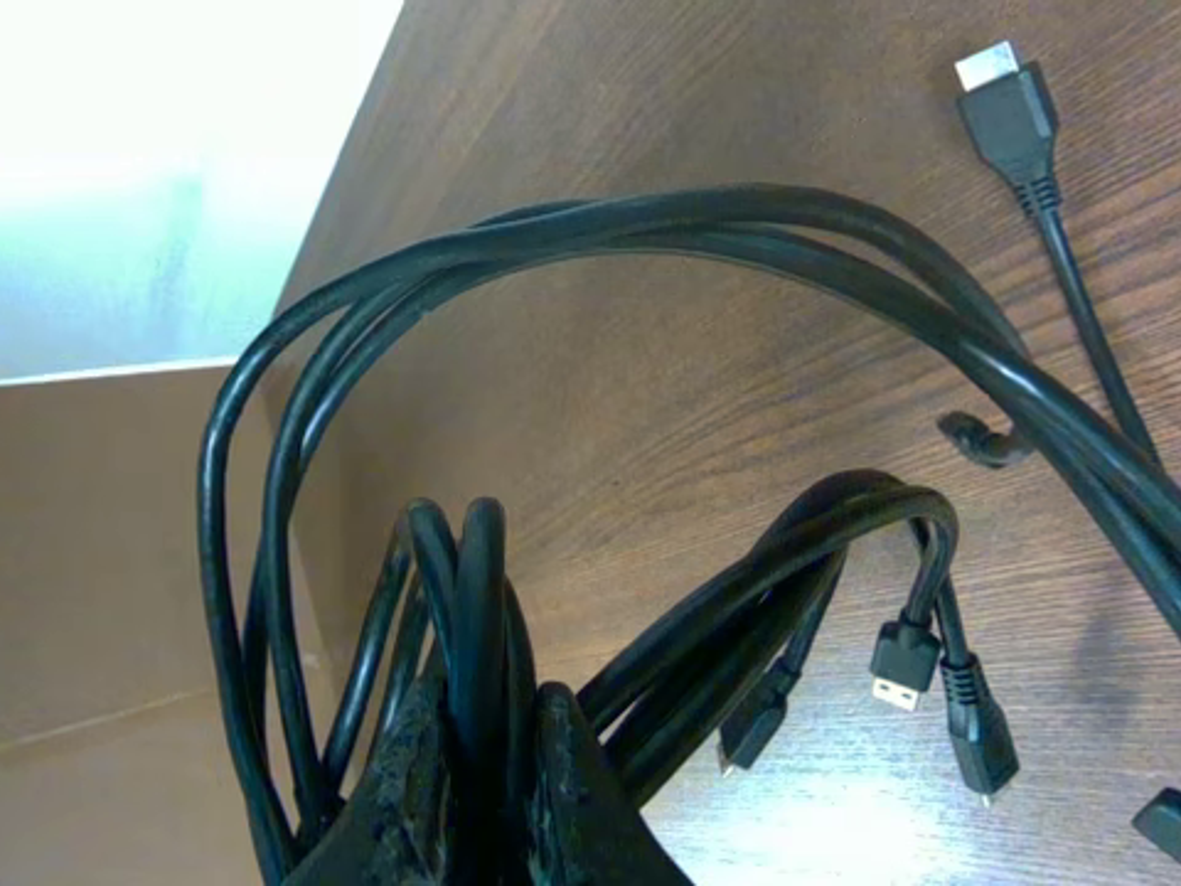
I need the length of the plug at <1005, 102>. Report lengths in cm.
5.2

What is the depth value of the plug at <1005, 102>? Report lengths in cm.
23.5

